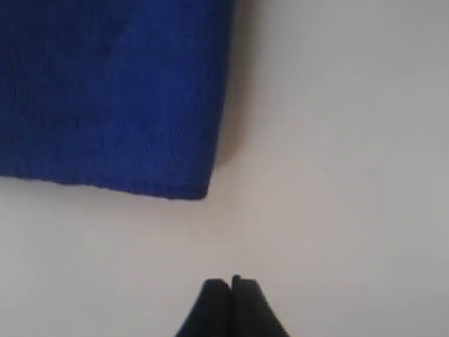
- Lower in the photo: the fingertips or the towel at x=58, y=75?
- The fingertips.
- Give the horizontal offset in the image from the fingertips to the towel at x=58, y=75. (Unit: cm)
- Left: 6.3 cm.
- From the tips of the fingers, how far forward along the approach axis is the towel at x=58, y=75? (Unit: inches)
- 3.3 in.
